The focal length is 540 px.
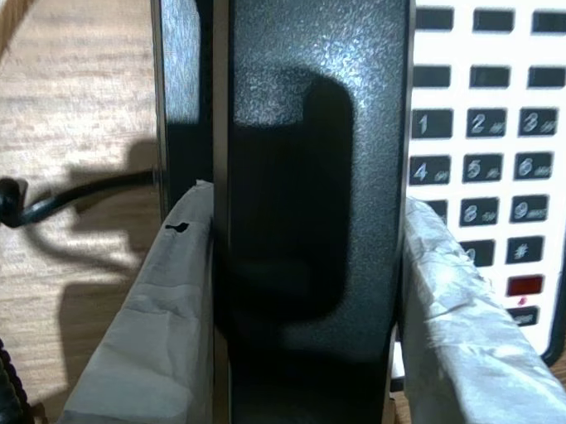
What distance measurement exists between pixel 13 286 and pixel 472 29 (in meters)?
0.181

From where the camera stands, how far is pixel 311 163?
0.110 meters

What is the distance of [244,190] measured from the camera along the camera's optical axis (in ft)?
0.358

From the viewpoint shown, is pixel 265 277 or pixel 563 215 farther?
pixel 563 215

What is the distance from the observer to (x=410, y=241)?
12.0 cm

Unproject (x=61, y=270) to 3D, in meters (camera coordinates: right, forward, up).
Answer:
(-0.082, 0.191, -0.022)

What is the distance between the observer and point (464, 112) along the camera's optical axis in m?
0.184

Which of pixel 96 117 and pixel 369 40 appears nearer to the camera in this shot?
pixel 369 40

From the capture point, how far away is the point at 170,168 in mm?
169

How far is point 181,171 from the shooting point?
0.169 metres

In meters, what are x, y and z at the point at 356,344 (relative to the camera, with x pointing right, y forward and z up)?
(0.016, 0.117, -0.029)

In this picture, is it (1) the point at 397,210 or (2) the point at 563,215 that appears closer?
(1) the point at 397,210

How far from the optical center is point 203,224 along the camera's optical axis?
0.118 metres

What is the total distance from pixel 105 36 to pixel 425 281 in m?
0.144

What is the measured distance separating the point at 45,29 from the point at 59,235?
0.073 m

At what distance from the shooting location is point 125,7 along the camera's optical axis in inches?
7.45

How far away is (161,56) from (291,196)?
8.2 centimetres

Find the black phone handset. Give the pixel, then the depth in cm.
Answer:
[316,50], 10.6 cm
